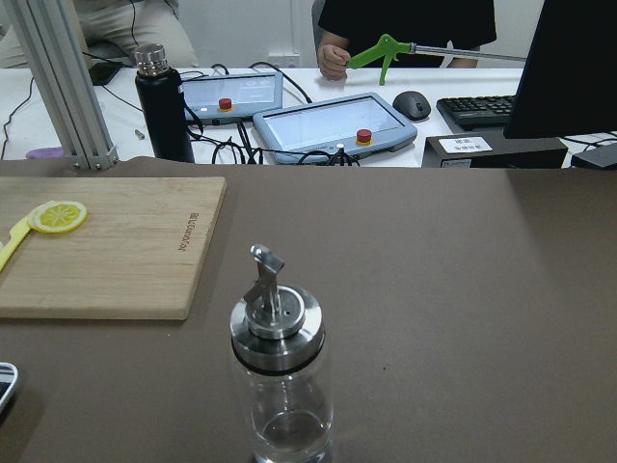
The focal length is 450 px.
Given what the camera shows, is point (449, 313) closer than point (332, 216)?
Yes

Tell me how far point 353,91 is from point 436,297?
0.79 metres

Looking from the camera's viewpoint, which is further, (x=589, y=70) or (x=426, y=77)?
(x=426, y=77)

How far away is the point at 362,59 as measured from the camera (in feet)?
3.74

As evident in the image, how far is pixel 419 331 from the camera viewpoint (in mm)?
436

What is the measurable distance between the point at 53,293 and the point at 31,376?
8.8 cm

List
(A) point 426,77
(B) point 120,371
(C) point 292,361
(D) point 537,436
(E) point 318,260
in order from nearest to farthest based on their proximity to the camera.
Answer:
(C) point 292,361 < (D) point 537,436 < (B) point 120,371 < (E) point 318,260 < (A) point 426,77

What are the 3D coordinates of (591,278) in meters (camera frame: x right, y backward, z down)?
(0.307, -0.485, 0.053)

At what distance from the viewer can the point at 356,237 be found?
545 mm

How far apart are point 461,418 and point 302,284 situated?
20.3 cm

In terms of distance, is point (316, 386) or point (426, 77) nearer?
point (316, 386)

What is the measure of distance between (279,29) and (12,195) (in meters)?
2.05

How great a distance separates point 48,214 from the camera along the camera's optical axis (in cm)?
54.6

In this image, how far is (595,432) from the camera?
0.36 m

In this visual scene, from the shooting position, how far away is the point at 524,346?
420 mm

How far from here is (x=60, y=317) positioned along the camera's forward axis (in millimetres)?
454

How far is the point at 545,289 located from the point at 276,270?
0.37m

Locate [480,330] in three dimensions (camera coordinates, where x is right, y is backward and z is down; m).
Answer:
(0.167, -0.435, 0.098)

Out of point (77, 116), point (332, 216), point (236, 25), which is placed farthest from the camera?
point (236, 25)

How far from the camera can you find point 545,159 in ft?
2.53

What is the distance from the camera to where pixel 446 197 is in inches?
23.76

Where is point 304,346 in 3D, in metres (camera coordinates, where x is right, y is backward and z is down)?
(-0.003, -0.238, 0.062)

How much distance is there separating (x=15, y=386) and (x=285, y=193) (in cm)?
37.3
